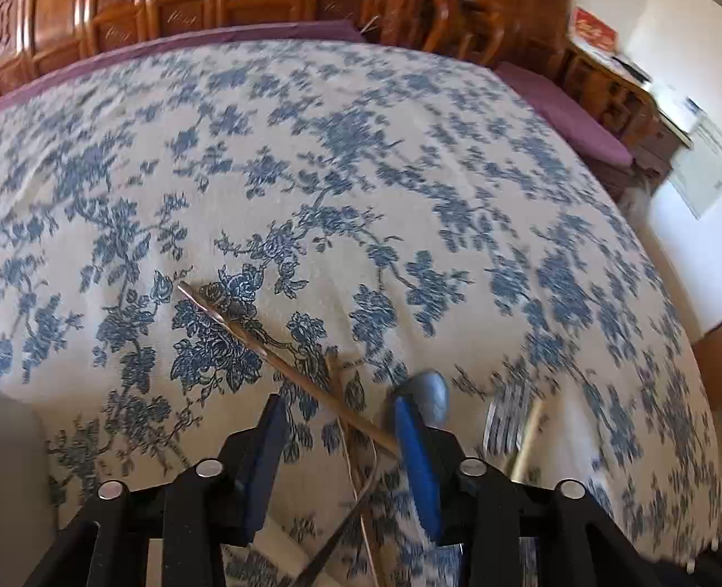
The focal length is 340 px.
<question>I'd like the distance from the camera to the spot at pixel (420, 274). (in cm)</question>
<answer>20.2</answer>
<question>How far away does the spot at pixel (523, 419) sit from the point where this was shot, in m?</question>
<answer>0.164</answer>
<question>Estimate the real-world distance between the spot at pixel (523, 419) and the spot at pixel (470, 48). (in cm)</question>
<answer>78.2</answer>
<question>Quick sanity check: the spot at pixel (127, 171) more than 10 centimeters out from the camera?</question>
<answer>Yes</answer>
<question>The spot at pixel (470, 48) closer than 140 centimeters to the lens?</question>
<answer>Yes</answer>
